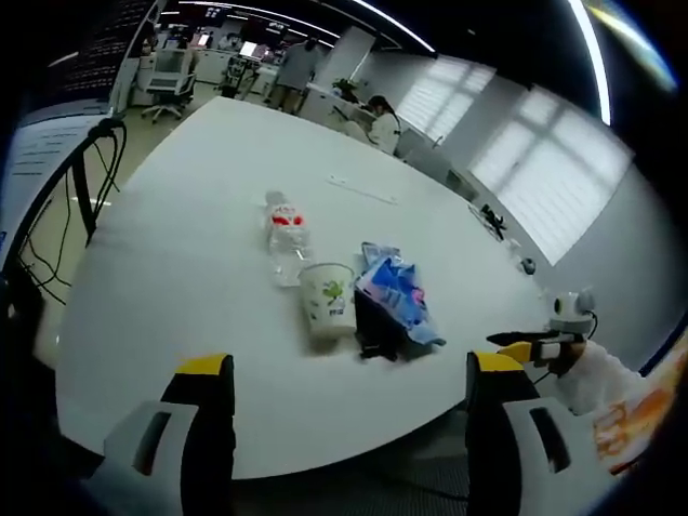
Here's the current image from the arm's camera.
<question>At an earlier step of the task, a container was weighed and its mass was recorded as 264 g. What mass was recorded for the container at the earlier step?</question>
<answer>264 g</answer>
<question>Compared to the surface at column 251, row 291, how much farther from the lens is the surface at column 287, row 185?</question>
<answer>0.209 metres</answer>
<question>Estimate the camera's range to the paper cup at column 327, row 303.</question>
<answer>0.257 metres</answer>
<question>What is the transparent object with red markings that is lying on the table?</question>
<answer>It is a clear plastic bottle.</answer>
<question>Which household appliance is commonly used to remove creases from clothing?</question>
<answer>An iron</answer>
<question>How much distance separates the camera from the thin white strip at column 365, row 190?</question>
<answer>0.671 metres</answer>
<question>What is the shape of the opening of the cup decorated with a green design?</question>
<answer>The opening of the cup is round.</answer>
<question>How much distance separates the camera from the white table at column 192, row 268?</question>
<answer>0.251 metres</answer>
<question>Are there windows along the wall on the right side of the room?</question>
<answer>Yes, there are.</answer>
